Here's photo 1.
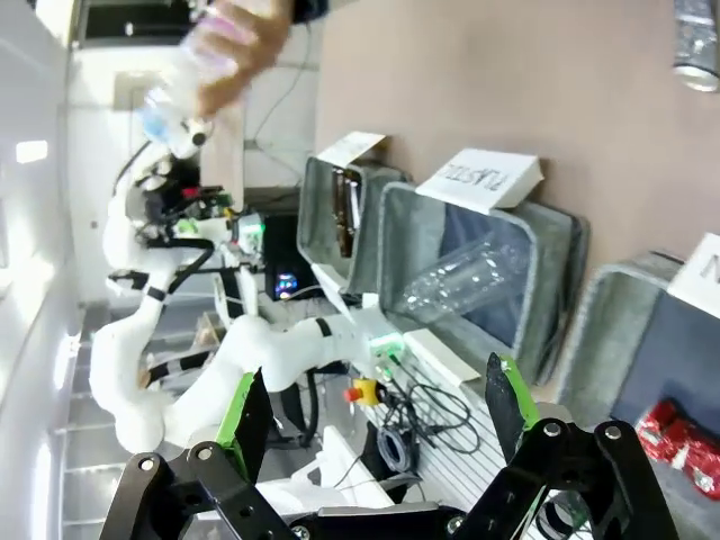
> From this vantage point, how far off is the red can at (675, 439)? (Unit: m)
0.3
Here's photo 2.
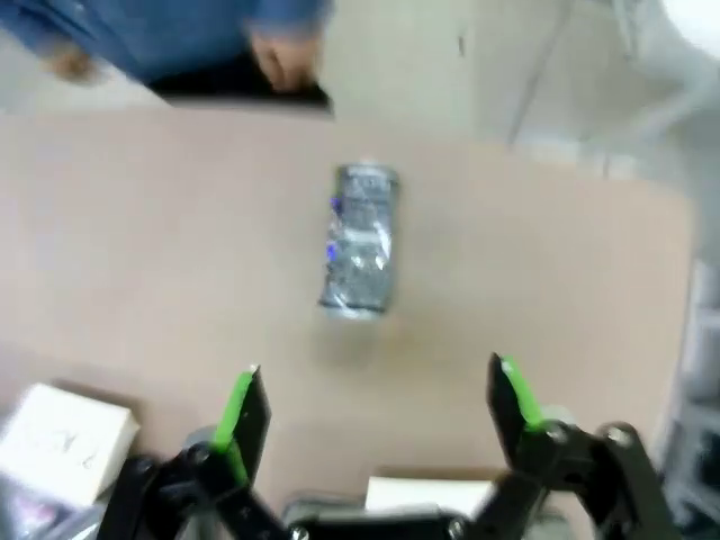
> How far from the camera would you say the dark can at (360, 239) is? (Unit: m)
0.3
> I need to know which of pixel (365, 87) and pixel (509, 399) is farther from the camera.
pixel (365, 87)
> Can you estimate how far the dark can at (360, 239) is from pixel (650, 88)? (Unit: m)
1.5
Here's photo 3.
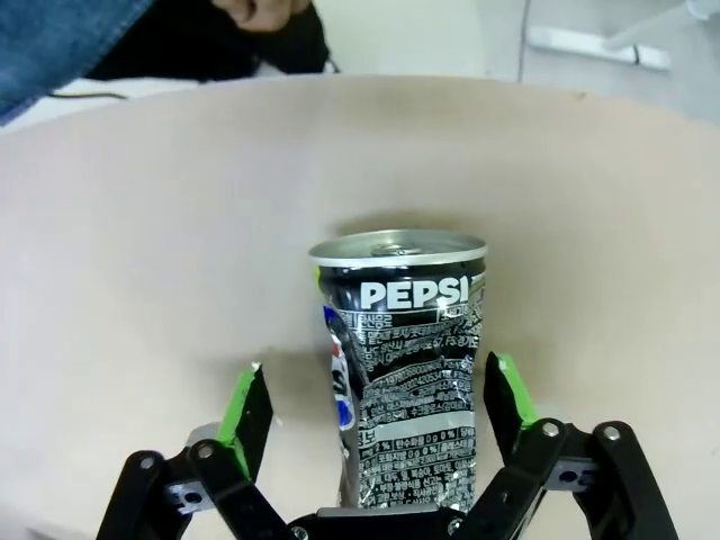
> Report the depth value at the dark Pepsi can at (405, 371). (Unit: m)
0.1
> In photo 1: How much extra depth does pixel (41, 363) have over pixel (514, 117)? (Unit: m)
2.3
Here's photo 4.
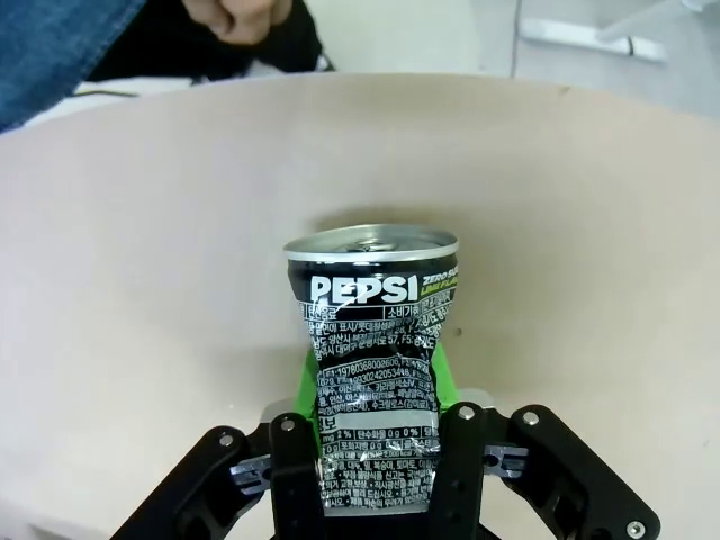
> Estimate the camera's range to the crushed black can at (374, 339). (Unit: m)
0.1
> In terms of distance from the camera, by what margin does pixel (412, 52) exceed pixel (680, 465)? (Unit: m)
0.7
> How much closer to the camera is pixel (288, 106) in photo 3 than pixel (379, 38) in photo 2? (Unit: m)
1.0
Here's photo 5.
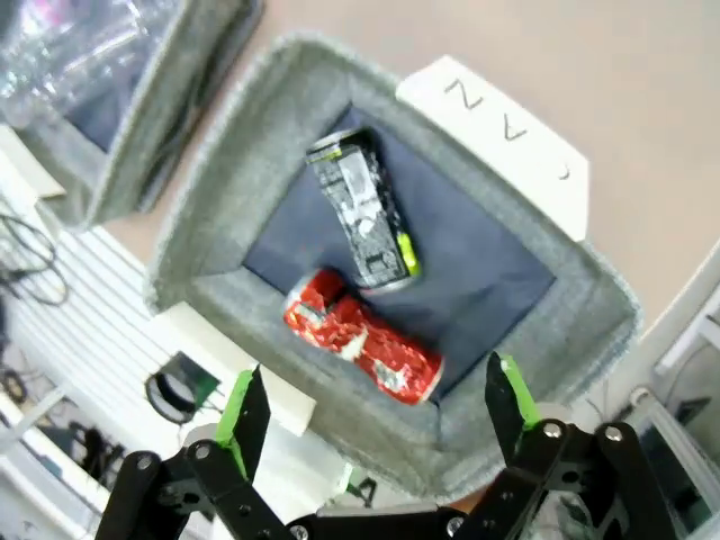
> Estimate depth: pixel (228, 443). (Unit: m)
0.1
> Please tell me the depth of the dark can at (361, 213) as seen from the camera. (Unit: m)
0.3
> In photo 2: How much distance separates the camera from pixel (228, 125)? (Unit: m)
0.3
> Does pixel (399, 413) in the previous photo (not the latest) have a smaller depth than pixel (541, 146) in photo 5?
yes
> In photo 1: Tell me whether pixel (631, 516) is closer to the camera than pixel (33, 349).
yes
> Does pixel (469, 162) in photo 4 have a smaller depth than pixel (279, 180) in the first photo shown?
yes
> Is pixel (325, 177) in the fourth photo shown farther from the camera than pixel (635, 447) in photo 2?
yes
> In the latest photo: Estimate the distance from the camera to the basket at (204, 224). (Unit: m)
0.3
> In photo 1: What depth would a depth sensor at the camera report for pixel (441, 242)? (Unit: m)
0.6
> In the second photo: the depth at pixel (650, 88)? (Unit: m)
1.1
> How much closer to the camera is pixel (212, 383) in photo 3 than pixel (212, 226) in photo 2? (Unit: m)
0.2
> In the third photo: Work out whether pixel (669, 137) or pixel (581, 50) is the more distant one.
pixel (581, 50)
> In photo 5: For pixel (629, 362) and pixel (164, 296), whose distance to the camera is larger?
pixel (629, 362)
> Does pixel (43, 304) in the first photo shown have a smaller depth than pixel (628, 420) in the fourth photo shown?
no
